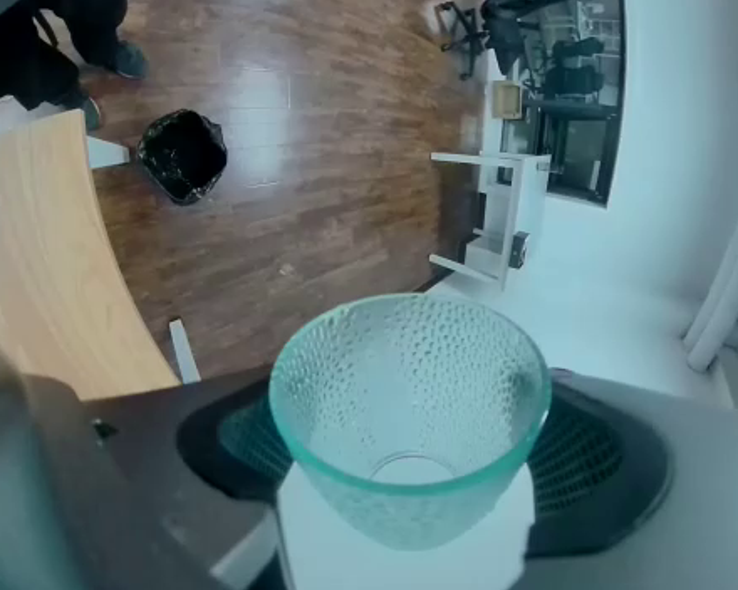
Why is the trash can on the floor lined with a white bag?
The bag lining the trash can is actually black, not white.
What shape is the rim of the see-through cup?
Round
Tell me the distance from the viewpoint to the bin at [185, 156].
70.4 centimetres
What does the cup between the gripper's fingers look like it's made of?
Textured clear glass or plastic
